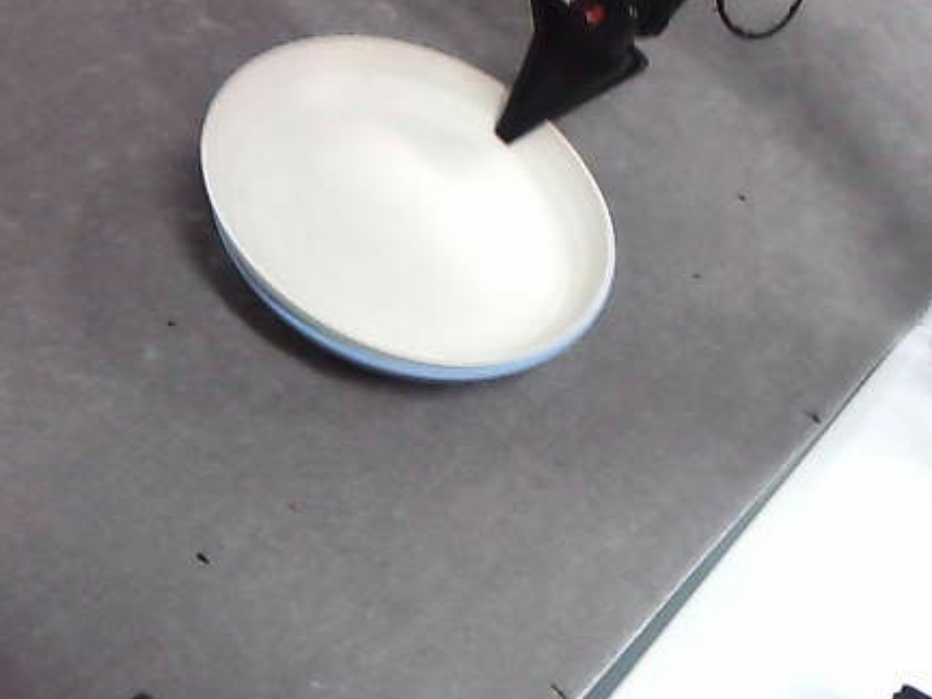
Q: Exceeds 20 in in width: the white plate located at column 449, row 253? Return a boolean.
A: false
